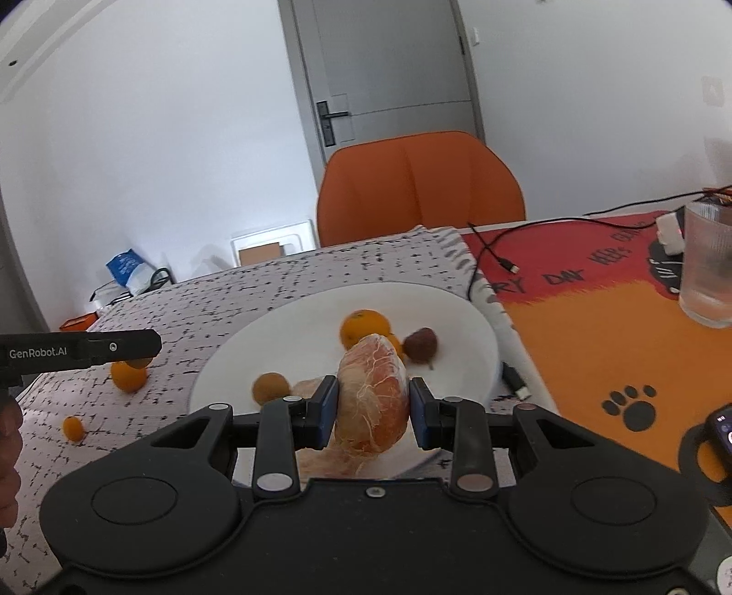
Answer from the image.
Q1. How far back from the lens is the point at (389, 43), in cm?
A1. 131.1 cm

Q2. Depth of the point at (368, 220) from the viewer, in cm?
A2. 73.4 cm

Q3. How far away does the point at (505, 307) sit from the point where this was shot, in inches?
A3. 12.0 in

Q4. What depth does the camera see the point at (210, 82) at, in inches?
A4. 52.8 in

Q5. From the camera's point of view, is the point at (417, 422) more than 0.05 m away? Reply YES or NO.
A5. YES

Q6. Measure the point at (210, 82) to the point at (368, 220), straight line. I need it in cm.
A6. 141.5 cm

